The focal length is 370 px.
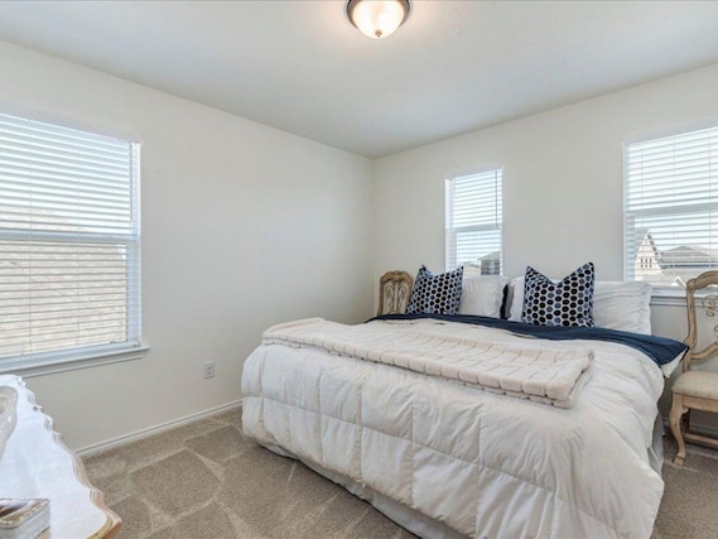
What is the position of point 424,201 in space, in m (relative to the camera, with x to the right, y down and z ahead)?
(0.70, -0.73, 3.93)

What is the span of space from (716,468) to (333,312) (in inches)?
120

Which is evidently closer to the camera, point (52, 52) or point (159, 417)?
point (52, 52)

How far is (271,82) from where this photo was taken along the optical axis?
260cm

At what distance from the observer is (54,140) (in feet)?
7.54

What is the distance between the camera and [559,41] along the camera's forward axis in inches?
82.9

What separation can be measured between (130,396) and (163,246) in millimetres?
1057

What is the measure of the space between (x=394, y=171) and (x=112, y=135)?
2.69m

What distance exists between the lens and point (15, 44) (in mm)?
2151

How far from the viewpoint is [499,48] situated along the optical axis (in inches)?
85.8

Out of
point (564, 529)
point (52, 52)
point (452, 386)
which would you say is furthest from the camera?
point (52, 52)

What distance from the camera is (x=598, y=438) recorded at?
1.10m

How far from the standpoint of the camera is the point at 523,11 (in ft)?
6.15

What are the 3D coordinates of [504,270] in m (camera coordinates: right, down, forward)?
(1.32, 0.01, 3.35)

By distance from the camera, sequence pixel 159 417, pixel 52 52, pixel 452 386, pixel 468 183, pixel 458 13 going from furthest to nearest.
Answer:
pixel 468 183
pixel 159 417
pixel 52 52
pixel 458 13
pixel 452 386

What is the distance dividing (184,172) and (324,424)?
2150 millimetres

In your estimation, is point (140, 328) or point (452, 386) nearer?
point (452, 386)

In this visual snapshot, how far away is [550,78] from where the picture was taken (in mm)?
2539

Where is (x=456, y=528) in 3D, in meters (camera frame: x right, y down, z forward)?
(0.35, 0.93, 1.33)

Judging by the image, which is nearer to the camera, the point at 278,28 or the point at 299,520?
the point at 299,520

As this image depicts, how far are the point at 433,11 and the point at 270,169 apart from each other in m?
1.97

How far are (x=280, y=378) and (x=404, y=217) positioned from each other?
8.38ft

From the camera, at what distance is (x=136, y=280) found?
8.60ft
